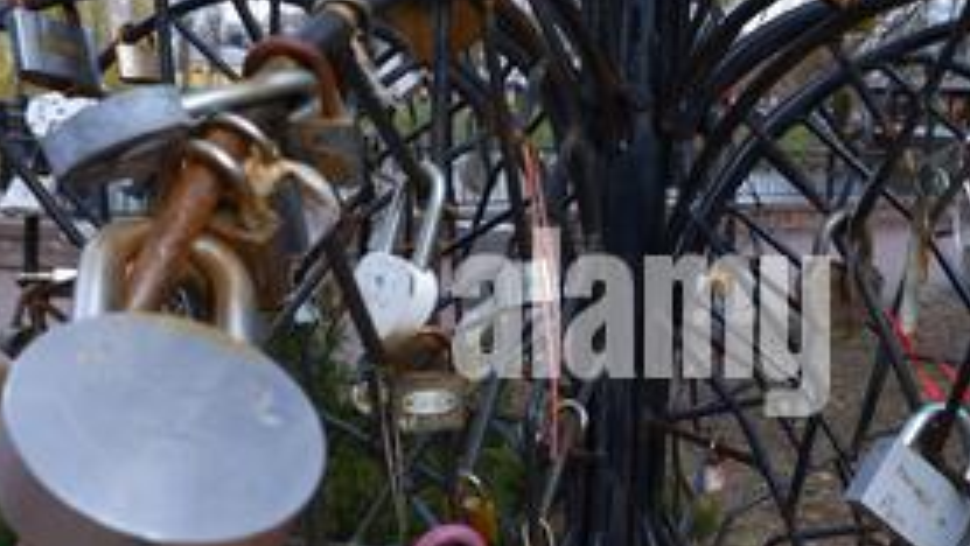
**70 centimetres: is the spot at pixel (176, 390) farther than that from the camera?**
no

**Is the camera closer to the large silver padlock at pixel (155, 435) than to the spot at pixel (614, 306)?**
yes

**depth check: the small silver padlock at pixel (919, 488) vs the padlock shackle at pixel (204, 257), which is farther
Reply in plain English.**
Probably the small silver padlock.

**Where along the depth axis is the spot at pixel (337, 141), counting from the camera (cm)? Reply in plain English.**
Approximately 42.2 centimetres.

